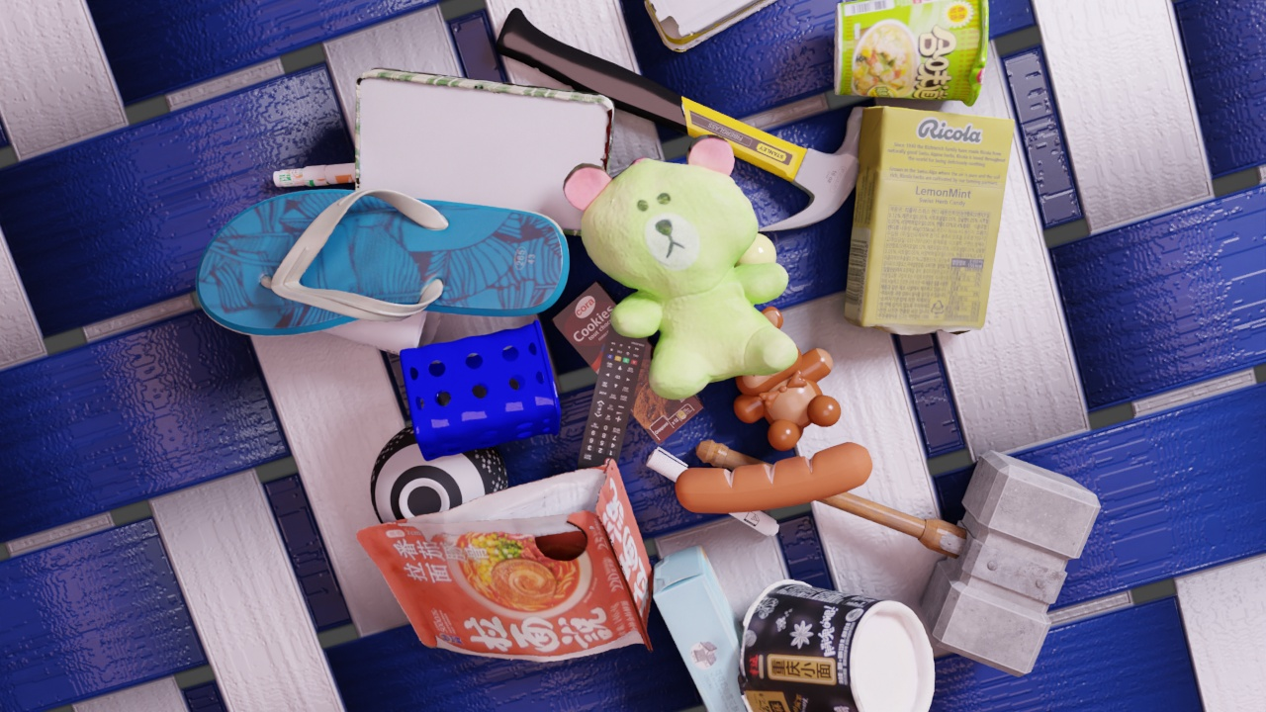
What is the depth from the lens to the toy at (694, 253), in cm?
72.1
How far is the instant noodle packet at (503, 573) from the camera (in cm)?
77.4
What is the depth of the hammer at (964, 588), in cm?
78.2
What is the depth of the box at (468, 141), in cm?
74.1
